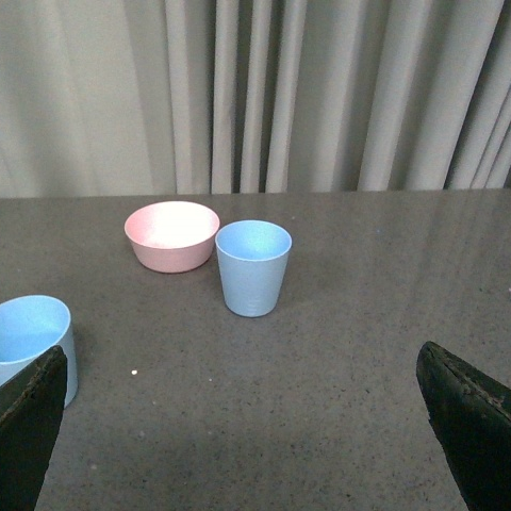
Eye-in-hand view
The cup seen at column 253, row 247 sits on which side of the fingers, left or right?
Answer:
Easy: right.
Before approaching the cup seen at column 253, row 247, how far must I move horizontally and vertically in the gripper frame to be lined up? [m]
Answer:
The gripper should go 0.043 metres right and 0.151 metres down.
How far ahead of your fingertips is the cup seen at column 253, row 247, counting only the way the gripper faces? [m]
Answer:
Close to 0.335 metres.
